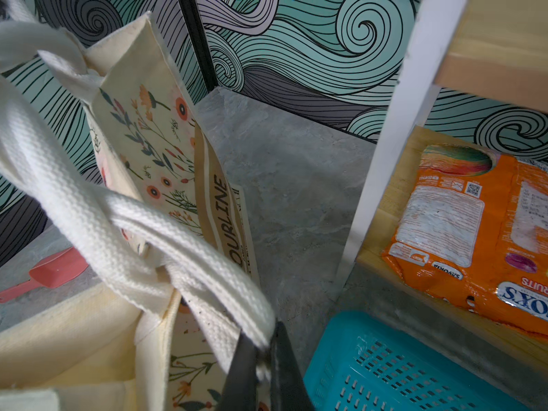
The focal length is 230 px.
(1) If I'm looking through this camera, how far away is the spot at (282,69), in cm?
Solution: 56.3 centimeters
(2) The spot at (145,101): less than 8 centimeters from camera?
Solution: no
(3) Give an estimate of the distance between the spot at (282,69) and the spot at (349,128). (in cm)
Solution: 21.2 centimeters
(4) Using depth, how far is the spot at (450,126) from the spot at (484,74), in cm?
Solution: 45.3 centimeters
